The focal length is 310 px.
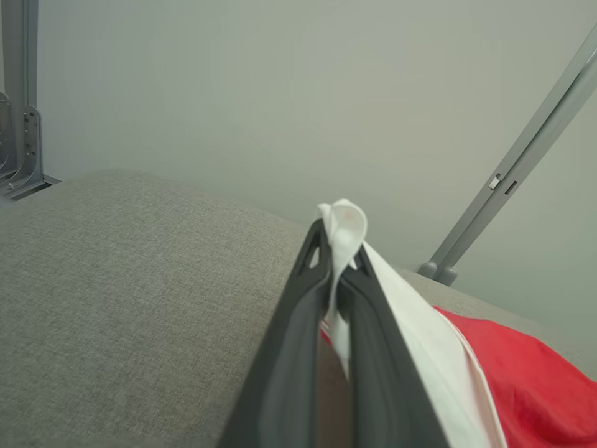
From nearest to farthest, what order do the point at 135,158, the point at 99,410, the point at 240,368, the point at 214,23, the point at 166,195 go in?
1. the point at 99,410
2. the point at 240,368
3. the point at 166,195
4. the point at 214,23
5. the point at 135,158

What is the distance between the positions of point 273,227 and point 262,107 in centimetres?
31.1

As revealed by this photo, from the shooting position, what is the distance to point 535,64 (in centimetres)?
48.2

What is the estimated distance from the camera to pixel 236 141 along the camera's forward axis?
24.48 inches

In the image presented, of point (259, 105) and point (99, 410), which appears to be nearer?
point (99, 410)

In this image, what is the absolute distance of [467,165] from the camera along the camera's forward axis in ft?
1.934

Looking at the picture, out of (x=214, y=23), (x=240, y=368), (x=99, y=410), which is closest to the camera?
(x=99, y=410)

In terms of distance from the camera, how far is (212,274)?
27.5 cm

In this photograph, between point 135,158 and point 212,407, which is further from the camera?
point 135,158

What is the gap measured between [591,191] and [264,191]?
68.2 cm

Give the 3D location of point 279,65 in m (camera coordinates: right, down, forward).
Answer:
(-0.033, -0.281, 0.542)

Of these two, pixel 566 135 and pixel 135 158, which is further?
pixel 135 158

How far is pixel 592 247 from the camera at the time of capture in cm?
62.9

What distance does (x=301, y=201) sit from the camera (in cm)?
67.4

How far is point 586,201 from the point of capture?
0.582 m

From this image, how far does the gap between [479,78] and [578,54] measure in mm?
166

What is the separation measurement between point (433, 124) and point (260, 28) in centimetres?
35.2

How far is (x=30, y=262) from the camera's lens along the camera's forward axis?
230 millimetres

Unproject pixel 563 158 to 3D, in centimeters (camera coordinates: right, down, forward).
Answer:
(52.0, -12.8, 55.2)

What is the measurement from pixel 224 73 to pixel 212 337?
19.32 inches

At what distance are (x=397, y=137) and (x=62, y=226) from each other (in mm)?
527

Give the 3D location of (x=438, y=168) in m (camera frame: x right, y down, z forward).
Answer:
(0.285, -0.112, 0.602)

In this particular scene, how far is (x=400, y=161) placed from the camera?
0.605 metres
